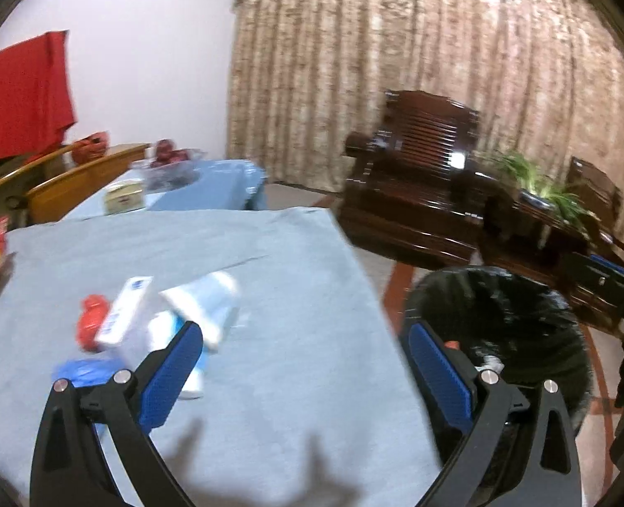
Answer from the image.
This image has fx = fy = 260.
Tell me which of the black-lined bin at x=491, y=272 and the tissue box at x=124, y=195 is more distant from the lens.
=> tissue box
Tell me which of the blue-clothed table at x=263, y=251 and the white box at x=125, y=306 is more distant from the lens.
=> blue-clothed table
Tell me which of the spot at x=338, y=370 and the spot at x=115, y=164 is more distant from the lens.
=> spot at x=115, y=164
